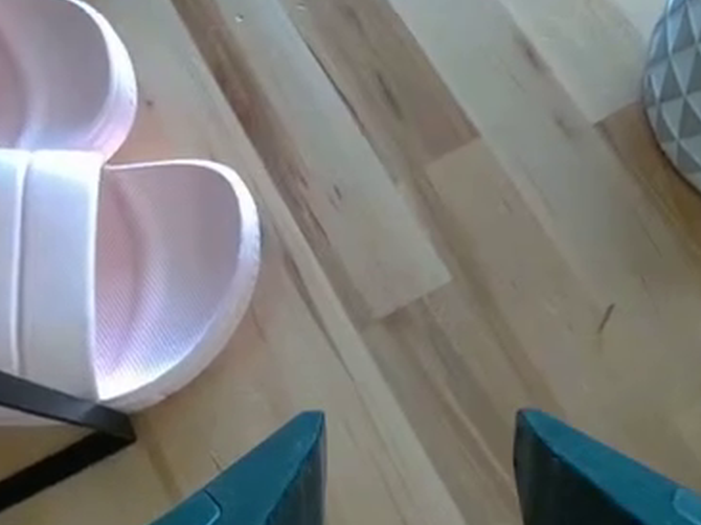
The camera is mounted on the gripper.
Relative to the gripper, where exactly is the pink slide at pixel (x=54, y=263): left/right, above/below, ahead/behind?
11.0 cm left, 0.7 cm up and 9.3 cm forward

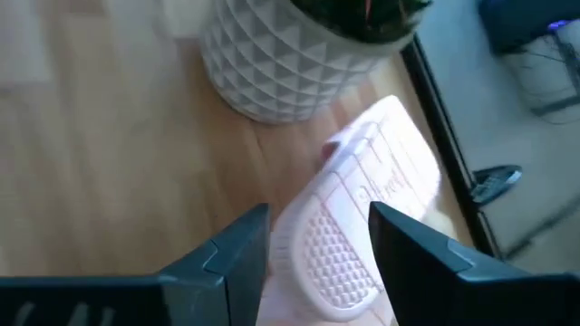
Relative to the gripper, where exactly is the plant at pixel (x=367, y=21): left/right, above/below, ahead/behind?
2.7 cm right, 7.2 cm up and 7.6 cm forward

